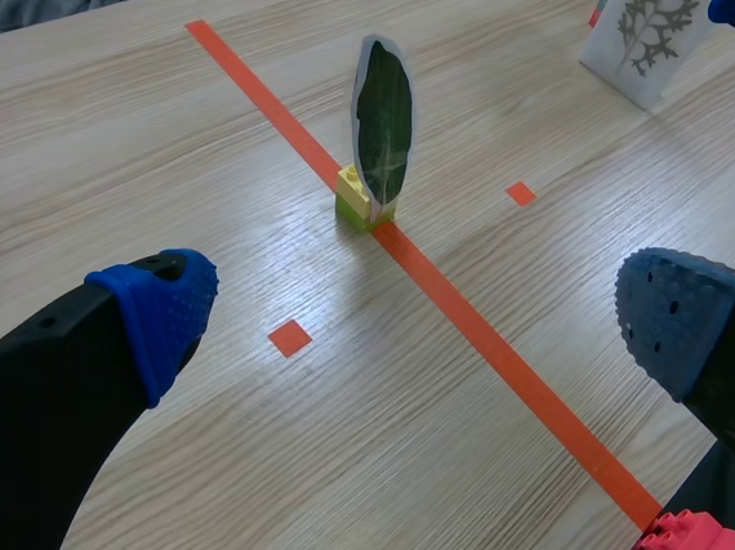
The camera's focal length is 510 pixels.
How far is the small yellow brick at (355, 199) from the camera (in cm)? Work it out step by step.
True span ≈ 3.8 cm
Edge pixels: (341, 170), (365, 220)
Span in pixels = √((365 − 341)² + (220 − 170)²) = 55 px
Depth = focal length × true span / span in pixels = 510 × 3.8 / 55 = 35.2 cm
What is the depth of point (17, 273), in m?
0.320
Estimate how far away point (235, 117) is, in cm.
41.8
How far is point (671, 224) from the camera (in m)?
0.407
